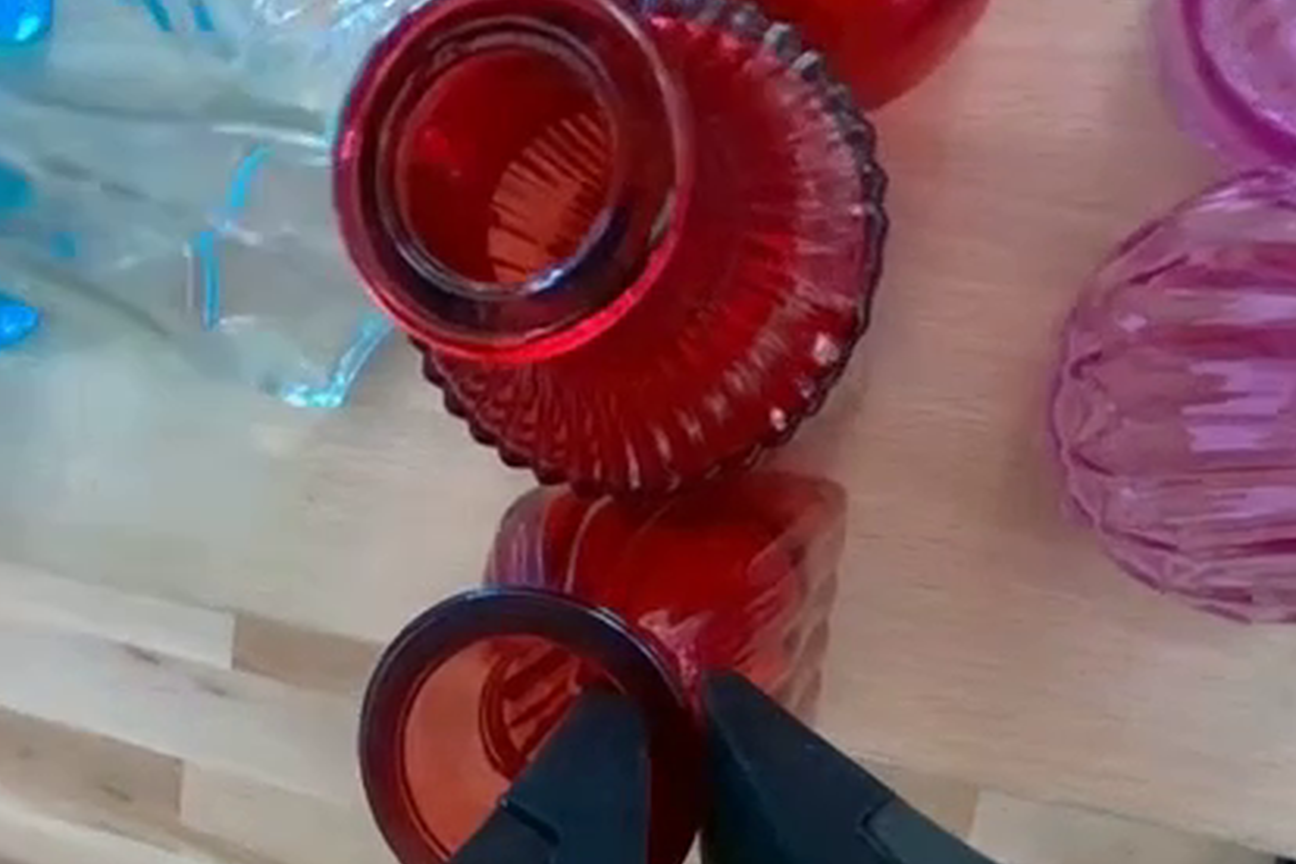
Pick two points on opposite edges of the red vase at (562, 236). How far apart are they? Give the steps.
Real span ≈ 5.8 cm
Edge pixels: (345, 236), (884, 236)
Span in pixels = 884 − 345 = 539 px
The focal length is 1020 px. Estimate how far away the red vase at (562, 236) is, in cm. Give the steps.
Depth = focal length × real span / span in pixels = 1020 × 5.8 / 539 = 11.0 cm
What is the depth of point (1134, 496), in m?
0.144
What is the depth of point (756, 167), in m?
0.108
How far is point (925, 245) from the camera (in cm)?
18.7
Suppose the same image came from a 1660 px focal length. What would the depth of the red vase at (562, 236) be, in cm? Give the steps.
Depth = focal length × real span / span in pixels = 1660 × 5.8 / 539 = 17.9 cm
